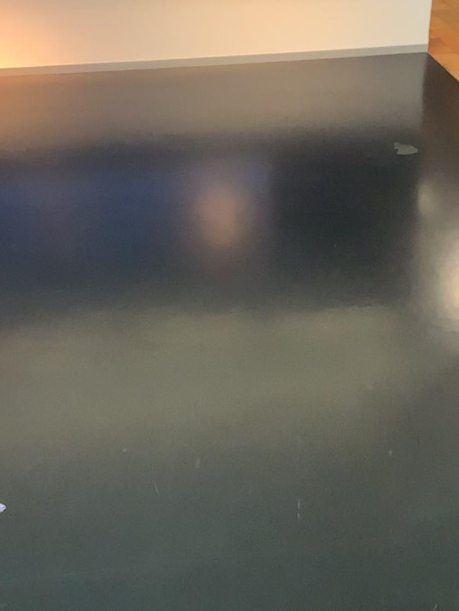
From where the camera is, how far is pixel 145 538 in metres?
3.35

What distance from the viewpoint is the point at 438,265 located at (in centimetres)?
490

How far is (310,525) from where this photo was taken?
11.1ft

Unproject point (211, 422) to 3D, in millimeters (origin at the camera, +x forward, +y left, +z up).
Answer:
(3871, 78, -506)

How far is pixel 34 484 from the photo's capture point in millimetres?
3576

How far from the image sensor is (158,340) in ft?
14.4

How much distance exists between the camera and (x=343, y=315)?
453 cm

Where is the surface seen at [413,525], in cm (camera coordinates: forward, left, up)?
(338, -69, -82)

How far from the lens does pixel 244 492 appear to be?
3.53 metres

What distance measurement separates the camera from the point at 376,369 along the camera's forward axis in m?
4.16

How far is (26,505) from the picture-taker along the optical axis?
348 centimetres

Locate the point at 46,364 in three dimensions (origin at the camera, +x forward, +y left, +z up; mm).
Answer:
(4224, 871, -282)
